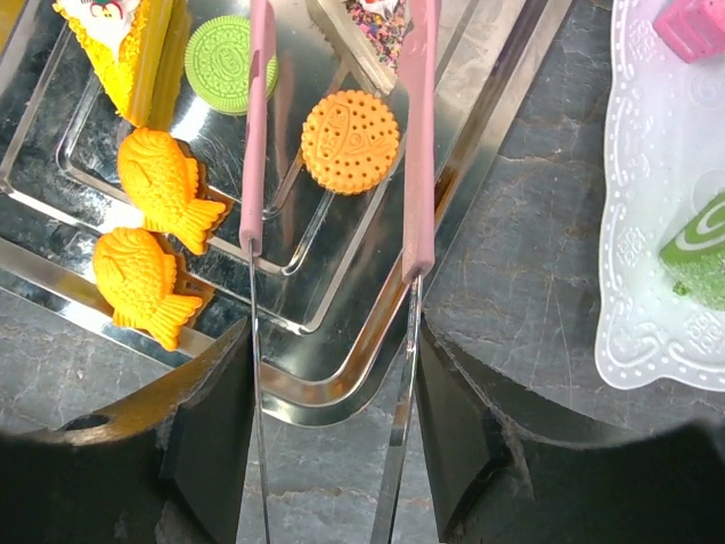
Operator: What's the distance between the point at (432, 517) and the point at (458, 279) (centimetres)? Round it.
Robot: 13
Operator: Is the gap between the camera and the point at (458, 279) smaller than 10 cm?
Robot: No
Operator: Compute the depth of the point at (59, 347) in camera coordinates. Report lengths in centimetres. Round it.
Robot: 24
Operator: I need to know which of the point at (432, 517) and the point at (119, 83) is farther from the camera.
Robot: point at (432, 517)
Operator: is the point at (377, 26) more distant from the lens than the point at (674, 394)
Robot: No
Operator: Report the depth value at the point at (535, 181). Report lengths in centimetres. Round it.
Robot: 26
